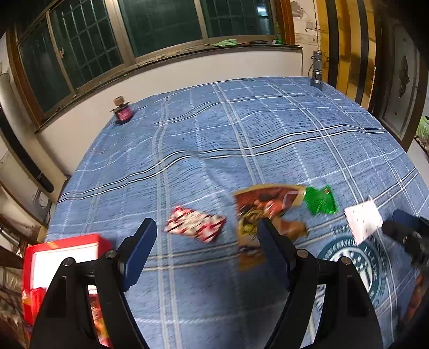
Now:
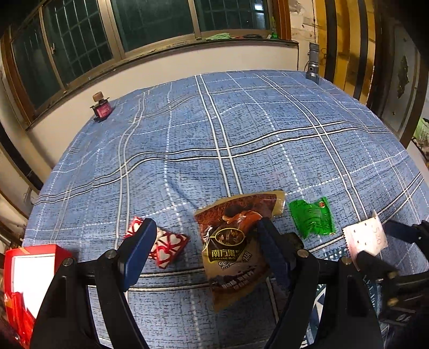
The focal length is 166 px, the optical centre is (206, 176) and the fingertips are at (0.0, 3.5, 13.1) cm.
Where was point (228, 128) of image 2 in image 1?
[248, 131]
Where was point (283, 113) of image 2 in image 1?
[293, 119]
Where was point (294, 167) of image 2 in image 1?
[303, 162]
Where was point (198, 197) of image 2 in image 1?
[231, 186]
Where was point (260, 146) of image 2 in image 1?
[276, 146]
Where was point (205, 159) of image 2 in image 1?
[233, 157]
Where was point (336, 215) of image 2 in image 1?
[338, 199]
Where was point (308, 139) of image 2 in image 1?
[314, 140]
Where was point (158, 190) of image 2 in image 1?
[198, 182]
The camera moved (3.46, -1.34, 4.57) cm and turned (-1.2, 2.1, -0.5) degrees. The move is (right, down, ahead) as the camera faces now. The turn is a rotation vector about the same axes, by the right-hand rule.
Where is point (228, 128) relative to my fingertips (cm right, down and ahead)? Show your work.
Same point in image 1: (248, 131)
Lens distortion: too large to triangulate
Estimated depth ≈ 24.4 cm
Right of the camera ≈ 3.3 cm
Down from the camera ≈ -7.3 cm
Offset = (right, down, depth) − fingertips = (3.3, -7.3, 24.4) − (0.0, 3.5, 13.1) = (3.3, -10.8, 11.3) cm
Would the fingertips close on that exact spot? no
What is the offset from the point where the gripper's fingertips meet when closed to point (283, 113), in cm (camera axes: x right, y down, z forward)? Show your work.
Same point in image 1: (293, 119)
Lens distortion: too large to triangulate
Estimated depth ≈ 22.6 cm
Right of the camera ≈ 12.0 cm
Down from the camera ≈ -9.8 cm
Offset = (right, down, depth) − fingertips = (12.0, -9.8, 22.6) − (0.0, 3.5, 13.1) = (12.0, -13.3, 9.5) cm
Would the fingertips close on that exact spot? no
